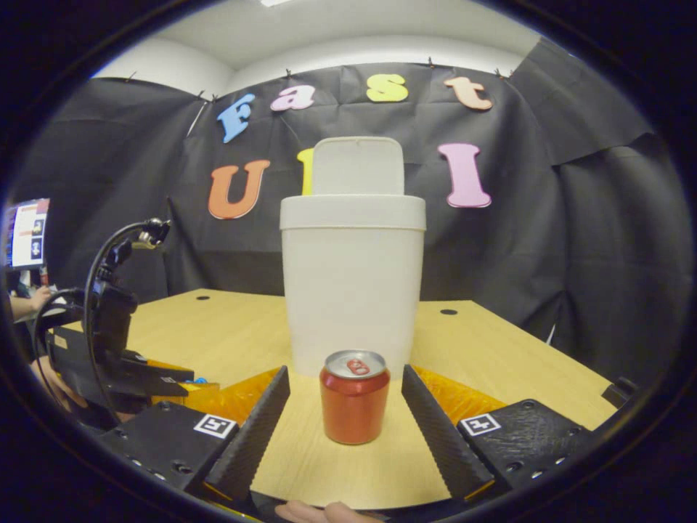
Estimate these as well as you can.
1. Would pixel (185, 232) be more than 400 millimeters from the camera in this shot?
yes
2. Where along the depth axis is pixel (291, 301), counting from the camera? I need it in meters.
It's 0.308 meters away.
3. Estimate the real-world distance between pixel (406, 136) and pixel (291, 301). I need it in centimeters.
Roughly 84.8 centimeters.
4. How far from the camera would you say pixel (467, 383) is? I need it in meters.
The camera is 0.277 meters from pixel (467, 383).
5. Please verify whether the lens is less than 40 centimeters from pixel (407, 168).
no
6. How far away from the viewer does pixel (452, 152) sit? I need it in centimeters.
72.0 centimeters, roughly.
